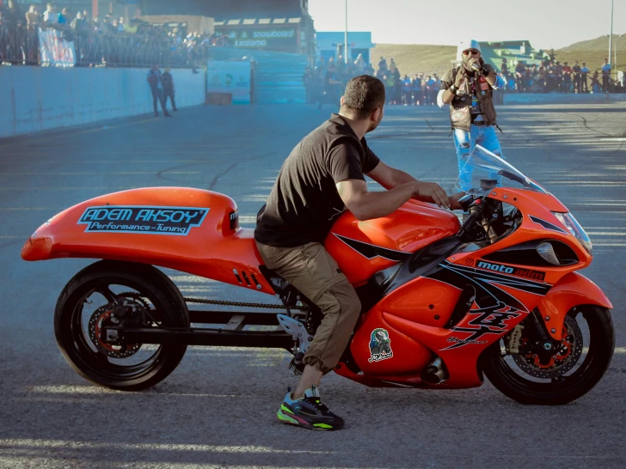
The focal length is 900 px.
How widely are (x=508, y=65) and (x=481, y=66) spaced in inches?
2047

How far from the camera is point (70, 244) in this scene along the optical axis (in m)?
4.56

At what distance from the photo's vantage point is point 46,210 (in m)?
10.7

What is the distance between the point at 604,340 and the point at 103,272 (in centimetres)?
248

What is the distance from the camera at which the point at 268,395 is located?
4.64 meters

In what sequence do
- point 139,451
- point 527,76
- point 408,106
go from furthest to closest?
point 527,76 > point 408,106 > point 139,451

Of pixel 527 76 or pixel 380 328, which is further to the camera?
pixel 527 76

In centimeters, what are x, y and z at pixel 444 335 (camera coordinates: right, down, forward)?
(63, 48, 428)

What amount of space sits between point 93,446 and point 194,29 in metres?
61.6

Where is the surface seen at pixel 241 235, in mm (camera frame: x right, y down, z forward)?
(-368, 7, 4605)

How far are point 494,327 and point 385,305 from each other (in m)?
0.53

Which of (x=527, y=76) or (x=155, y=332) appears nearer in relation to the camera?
(x=155, y=332)

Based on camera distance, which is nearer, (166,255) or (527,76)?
(166,255)

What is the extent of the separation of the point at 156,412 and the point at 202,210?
1.03 meters

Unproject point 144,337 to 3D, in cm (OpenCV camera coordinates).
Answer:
(-85, 52, 453)

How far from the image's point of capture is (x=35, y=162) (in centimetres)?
1614

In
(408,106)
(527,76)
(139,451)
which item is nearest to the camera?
(139,451)

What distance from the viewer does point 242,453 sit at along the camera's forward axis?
12.8 feet

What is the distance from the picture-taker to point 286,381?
484 centimetres

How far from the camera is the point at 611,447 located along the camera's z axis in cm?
394

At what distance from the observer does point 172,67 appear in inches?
1625

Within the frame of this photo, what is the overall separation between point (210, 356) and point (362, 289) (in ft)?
4.30

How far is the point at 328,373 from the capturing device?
4633 mm
